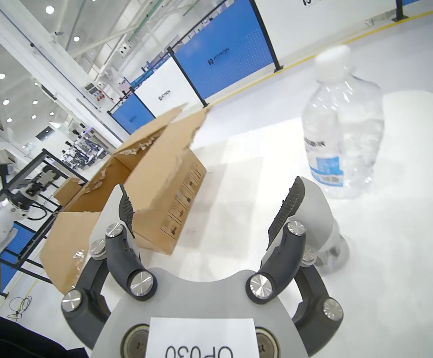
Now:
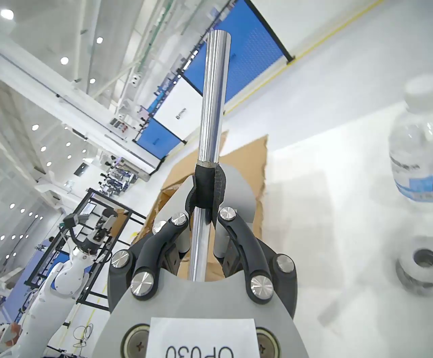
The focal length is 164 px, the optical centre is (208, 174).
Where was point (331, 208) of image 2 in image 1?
[257, 188]
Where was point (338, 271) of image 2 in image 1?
[246, 241]
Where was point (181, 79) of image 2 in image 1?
[170, 59]
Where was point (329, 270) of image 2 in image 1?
[239, 240]
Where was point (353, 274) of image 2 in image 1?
[257, 244]
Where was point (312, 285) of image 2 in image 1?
[221, 253]
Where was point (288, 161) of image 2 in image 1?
[237, 146]
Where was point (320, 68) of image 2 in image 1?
[303, 82]
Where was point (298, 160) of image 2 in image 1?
[245, 146]
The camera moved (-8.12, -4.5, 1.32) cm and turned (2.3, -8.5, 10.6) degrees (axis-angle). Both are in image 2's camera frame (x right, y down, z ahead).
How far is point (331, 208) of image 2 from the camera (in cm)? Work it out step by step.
In image 1: (257, 188)
Lens distortion: too large to triangulate
Depth by eye ≈ 28.8 cm
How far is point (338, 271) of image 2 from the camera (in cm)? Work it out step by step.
In image 1: (246, 241)
Lens distortion: too large to triangulate
Depth by eye ≈ 23.1 cm
